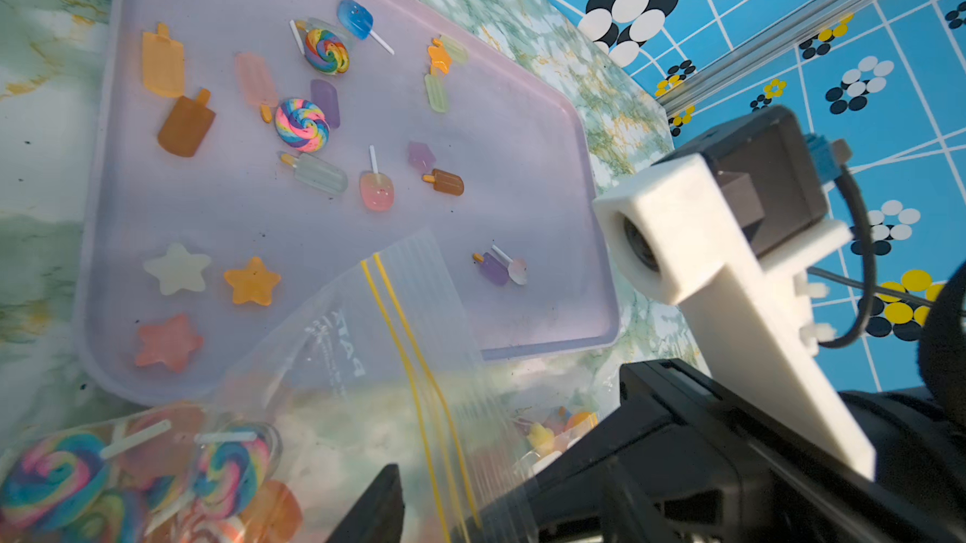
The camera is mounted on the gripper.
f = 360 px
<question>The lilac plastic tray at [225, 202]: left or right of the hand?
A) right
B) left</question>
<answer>B) left</answer>
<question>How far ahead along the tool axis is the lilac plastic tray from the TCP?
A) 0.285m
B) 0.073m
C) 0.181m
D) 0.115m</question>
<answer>D) 0.115m</answer>
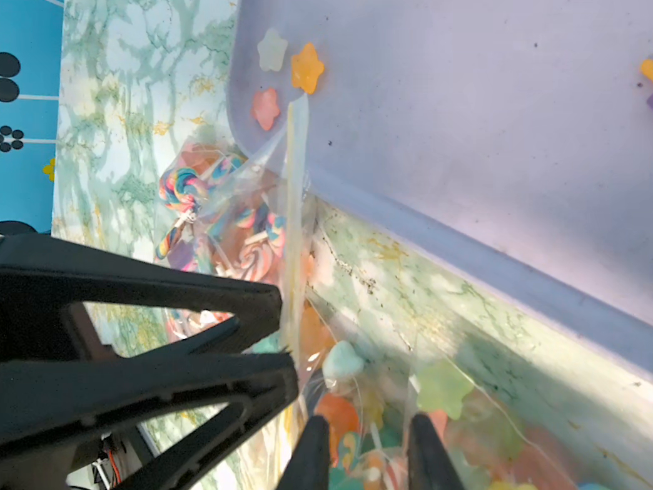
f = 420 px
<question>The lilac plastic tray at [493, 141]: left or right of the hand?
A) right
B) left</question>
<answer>A) right</answer>
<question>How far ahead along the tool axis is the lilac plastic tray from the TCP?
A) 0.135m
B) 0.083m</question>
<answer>B) 0.083m</answer>
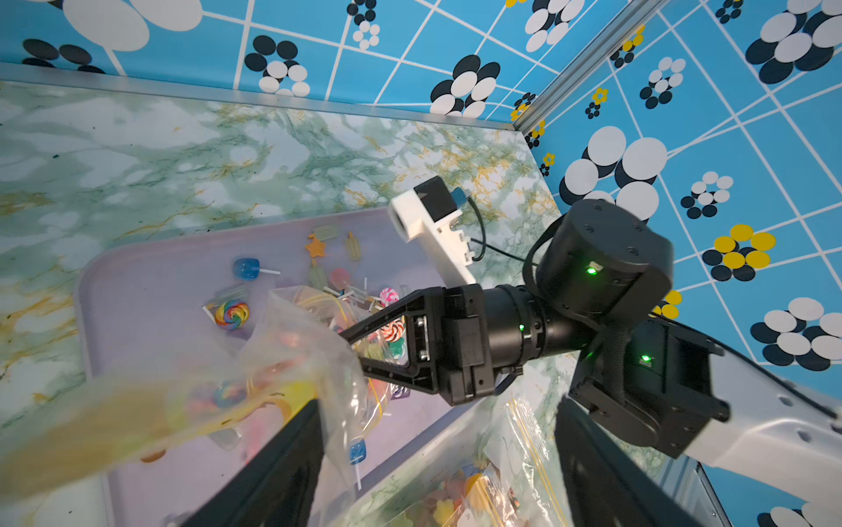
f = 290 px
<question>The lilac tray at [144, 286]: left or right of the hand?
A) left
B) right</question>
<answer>A) left</answer>
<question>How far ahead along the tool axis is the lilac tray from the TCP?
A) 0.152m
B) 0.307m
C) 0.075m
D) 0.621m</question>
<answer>A) 0.152m</answer>
